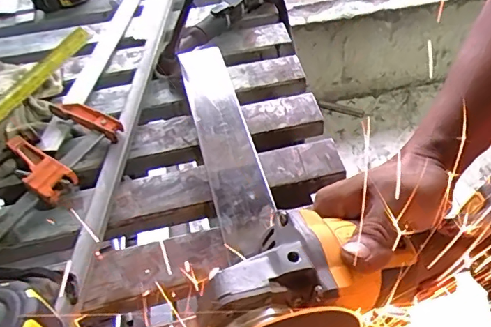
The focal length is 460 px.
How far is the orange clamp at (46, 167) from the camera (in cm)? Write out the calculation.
Opposite edges: (8, 140), (69, 191)
Actual size: about 7.7 cm
Size in the image = sqrt((69 - 8)^2 + (191 - 140)^2) = 80 px
Depth = focal length * actual size / size in the image = 460 * 7.7 / 80 = 44.3 cm
